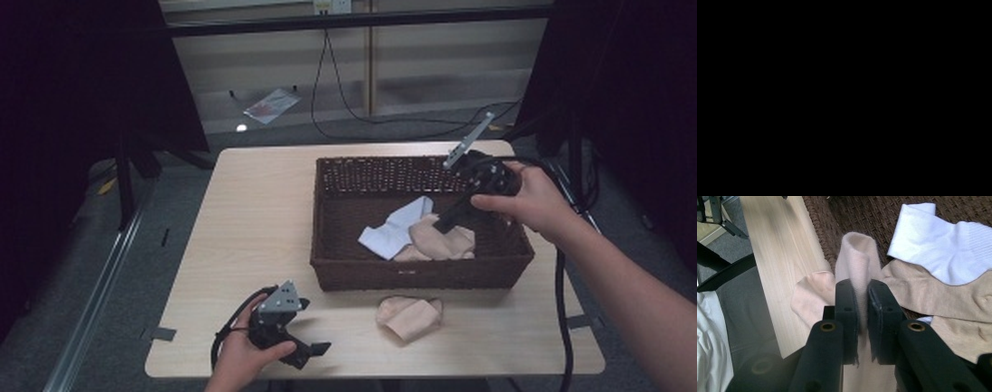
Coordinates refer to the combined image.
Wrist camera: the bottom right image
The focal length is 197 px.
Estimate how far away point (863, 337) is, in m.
0.105
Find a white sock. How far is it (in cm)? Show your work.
Pixel: (953, 248)
Opposite edges: (951, 284), (977, 223)
Span in the image = √((977 - 951)² + (284 - 223)²) = 66 px
Actual span ≈ 8.5 cm
Depth = focal length · actual span / span in the image = 197 · 8.5 / 66 = 25.4 cm
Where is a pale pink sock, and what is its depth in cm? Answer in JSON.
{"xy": [856, 261], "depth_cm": 10.6}
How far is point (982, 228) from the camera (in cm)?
24.2
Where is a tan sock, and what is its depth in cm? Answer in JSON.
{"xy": [962, 295], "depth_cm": 23.4}
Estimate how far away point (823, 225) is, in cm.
21.9
